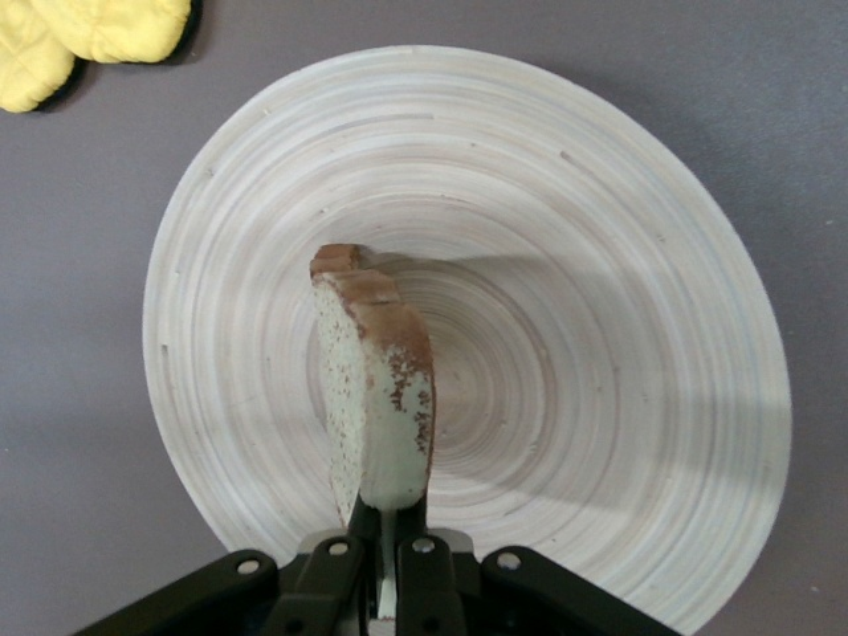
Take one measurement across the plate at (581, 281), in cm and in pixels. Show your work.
Actual size ≈ 27.9 cm
Edges: (149, 266), (786, 378)
Apparent size = sqrt((786 - 149)^2 + (378 - 266)^2) = 647 px
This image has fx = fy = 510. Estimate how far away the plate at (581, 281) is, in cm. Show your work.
Distance from the camera = focal length * actual size / apparent size = 510 * 27.9 / 647 = 22.0 cm
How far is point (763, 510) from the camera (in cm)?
18.5
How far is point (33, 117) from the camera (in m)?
0.324
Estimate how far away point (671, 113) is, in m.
0.200
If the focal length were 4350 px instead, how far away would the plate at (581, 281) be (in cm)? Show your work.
Distance from the camera = focal length * actual size / apparent size = 4350 * 27.9 / 647 = 187.6 cm
